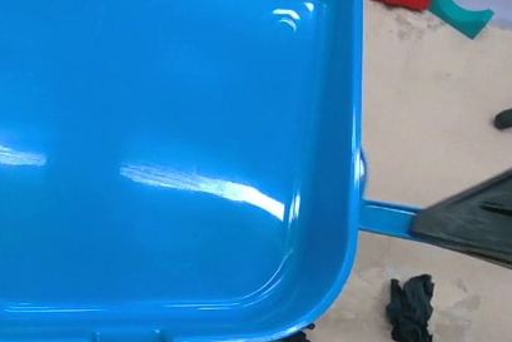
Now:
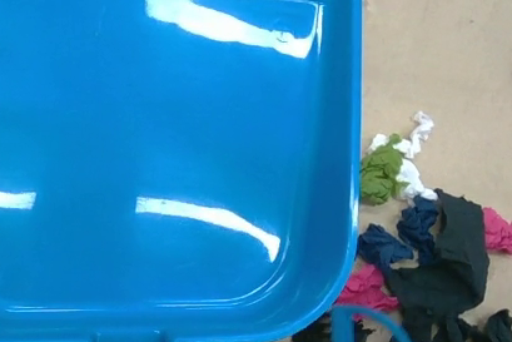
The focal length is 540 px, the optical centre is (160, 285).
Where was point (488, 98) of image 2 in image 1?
[467, 142]
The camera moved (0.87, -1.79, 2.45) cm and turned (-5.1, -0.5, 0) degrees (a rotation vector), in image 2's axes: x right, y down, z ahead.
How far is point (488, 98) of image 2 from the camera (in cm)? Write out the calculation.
Same point in image 1: (467, 142)
Lens distortion: too large to triangulate
Depth by eye: about 52.2 cm
